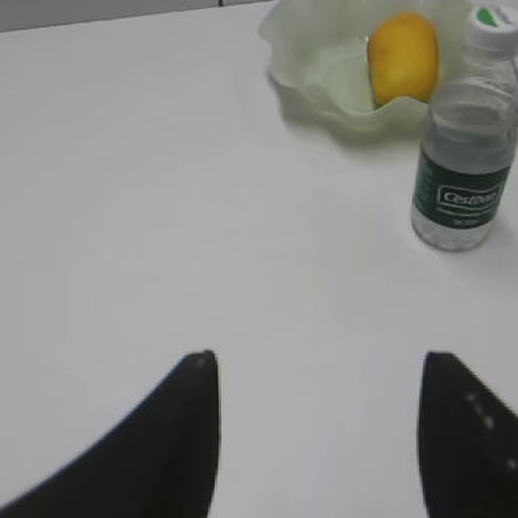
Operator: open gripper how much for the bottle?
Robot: 0.057 meters
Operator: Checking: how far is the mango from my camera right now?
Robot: 0.547 meters
